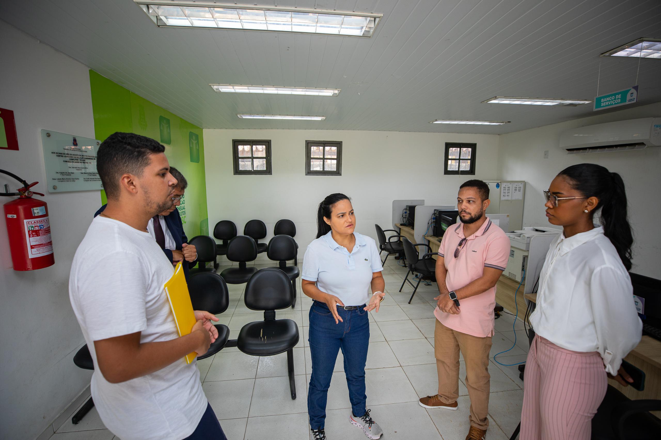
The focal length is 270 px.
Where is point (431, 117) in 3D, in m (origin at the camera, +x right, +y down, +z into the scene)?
(1.81, -1.82, 4.90)

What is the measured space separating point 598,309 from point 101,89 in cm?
421

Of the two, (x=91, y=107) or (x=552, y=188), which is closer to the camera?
(x=552, y=188)

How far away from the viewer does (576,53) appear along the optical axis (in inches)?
94.5

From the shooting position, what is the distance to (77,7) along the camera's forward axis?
5.73 feet

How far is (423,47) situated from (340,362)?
9.77 ft

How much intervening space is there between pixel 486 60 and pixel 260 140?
454cm

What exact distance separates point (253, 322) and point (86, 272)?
203cm

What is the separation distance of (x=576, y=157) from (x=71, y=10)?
6832mm

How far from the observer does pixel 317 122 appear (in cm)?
536

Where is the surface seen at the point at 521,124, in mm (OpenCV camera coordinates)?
(3768, -1885, 5422)

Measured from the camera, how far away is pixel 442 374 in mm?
2027

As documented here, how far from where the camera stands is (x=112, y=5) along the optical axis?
5.68 feet

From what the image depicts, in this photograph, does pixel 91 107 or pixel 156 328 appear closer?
pixel 156 328

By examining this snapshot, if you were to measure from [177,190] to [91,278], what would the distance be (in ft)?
5.03

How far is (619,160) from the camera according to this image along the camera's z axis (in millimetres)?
4238

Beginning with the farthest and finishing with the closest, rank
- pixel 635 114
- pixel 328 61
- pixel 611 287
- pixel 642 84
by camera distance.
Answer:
1. pixel 635 114
2. pixel 642 84
3. pixel 328 61
4. pixel 611 287

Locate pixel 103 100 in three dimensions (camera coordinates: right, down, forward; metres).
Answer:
(-2.35, -1.23, 2.83)

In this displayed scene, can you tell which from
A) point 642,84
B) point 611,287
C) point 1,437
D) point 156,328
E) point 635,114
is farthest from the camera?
point 635,114

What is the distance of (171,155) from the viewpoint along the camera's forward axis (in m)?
4.32

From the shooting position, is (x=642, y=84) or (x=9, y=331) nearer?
(x=9, y=331)

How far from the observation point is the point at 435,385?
242 centimetres

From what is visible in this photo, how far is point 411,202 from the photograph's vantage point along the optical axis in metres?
6.14
